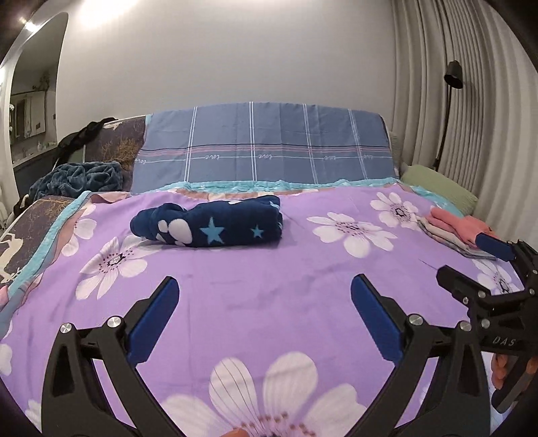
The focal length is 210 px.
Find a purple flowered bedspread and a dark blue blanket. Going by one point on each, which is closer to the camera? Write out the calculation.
Purple flowered bedspread: at (266, 346), depth ≈ 23.6 cm
Dark blue blanket: at (247, 222), depth ≈ 42.2 cm
Depths: 23.6 < 42.2
Closer: purple flowered bedspread
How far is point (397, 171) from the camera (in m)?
1.09
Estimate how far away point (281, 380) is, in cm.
19.1
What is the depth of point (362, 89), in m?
1.17
